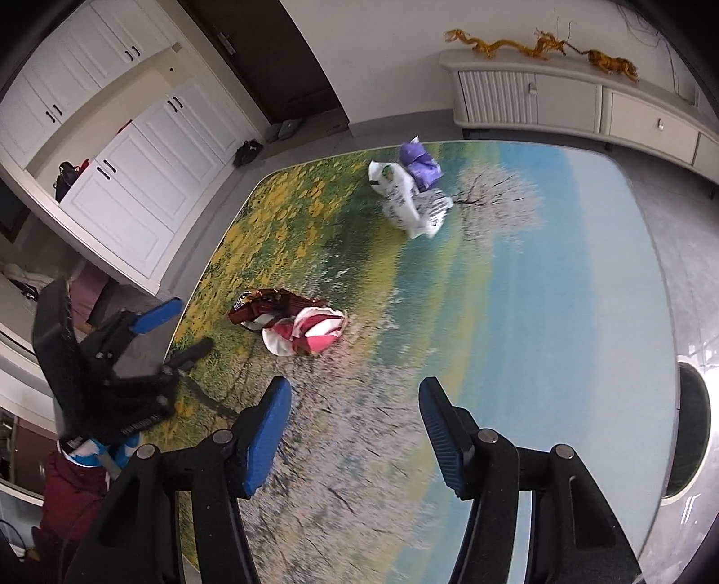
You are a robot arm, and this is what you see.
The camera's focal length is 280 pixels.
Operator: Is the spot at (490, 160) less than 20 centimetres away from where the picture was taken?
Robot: No.
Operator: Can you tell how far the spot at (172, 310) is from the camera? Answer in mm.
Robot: 235 millimetres.
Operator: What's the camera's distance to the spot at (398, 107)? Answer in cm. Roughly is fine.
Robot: 111 centimetres.
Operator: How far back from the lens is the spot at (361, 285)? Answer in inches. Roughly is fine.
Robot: 10 inches.
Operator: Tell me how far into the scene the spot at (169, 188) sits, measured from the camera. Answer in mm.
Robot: 1416 millimetres.
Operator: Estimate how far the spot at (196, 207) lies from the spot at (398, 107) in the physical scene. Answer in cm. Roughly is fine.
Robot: 150 centimetres.
